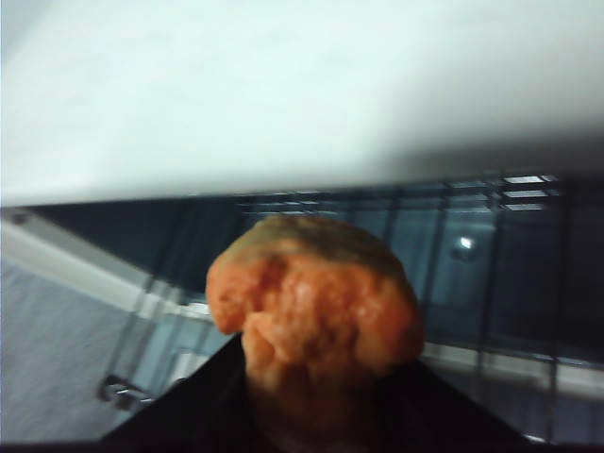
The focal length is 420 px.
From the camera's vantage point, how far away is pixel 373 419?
86mm

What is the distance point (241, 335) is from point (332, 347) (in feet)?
0.102

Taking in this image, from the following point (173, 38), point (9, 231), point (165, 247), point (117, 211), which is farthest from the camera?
point (165, 247)

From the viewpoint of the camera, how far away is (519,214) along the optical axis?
23.4 cm

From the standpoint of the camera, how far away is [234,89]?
2.96 inches

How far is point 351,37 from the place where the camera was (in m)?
0.065

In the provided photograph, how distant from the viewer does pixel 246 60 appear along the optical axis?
7.8cm

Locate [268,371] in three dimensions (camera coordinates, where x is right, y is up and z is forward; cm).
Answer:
(-0.8, -2.8, 8.2)

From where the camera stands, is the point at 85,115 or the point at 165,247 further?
the point at 165,247

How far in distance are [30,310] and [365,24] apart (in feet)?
1.914

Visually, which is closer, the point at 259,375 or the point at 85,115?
the point at 259,375

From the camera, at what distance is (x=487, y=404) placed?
8.01 inches

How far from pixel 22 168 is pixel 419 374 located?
0.374ft

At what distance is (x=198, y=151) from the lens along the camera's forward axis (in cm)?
7.2

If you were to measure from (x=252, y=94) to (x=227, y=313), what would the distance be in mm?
44

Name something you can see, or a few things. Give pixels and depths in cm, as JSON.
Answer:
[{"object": "loaf", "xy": [316, 302], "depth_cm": 8.1}]

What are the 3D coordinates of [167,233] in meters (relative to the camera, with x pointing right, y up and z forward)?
(-0.097, -0.006, 0.292)

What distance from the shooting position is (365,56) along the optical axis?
0.061 m
